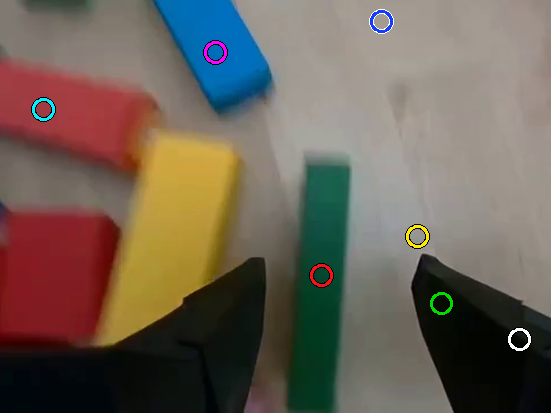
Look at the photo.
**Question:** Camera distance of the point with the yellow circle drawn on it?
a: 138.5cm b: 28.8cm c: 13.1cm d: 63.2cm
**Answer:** c

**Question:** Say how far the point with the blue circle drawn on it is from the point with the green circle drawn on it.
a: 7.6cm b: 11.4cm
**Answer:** b

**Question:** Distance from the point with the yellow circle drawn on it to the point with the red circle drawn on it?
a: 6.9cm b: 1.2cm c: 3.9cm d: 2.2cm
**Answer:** c

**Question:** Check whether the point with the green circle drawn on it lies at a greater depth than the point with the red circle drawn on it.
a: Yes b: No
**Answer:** b

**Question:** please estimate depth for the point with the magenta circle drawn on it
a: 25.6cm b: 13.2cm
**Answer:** b

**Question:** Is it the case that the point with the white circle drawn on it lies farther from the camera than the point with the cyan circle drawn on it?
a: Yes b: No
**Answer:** b

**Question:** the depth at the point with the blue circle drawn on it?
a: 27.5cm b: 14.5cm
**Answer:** b

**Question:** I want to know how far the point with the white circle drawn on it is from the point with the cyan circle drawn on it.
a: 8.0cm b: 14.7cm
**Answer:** b

